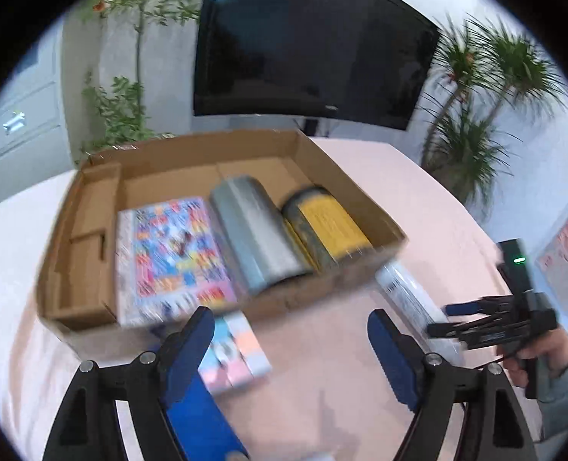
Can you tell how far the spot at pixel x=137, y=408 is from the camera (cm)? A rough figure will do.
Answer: It's 4 cm away.
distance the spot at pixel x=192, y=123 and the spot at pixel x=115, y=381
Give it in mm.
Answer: Just about 1124 mm.
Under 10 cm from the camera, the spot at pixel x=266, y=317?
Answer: no
